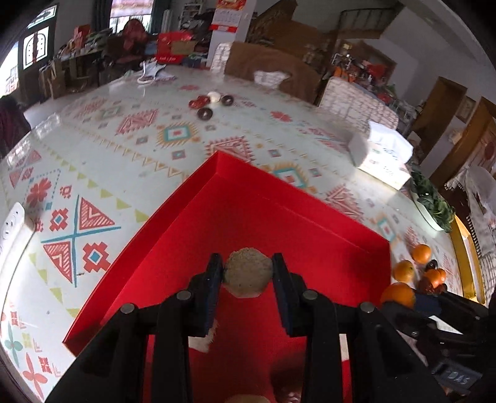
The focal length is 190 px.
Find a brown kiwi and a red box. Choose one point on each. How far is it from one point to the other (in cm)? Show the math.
Brown kiwi: at (248, 271), depth ≈ 10.3 cm
Red box: at (263, 214), depth ≈ 20.0 cm
Gap in the image plane ≈ 3.4 cm
Depth gap = 20.0 - 10.3 = 9.7 cm
Distance = sqrt(gap in the image plane^2 + depth gap^2) = sqrt(3.4^2 + 9.7^2) = 10.3 cm
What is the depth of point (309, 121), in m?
0.415
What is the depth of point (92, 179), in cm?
17.7
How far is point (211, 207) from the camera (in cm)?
19.1
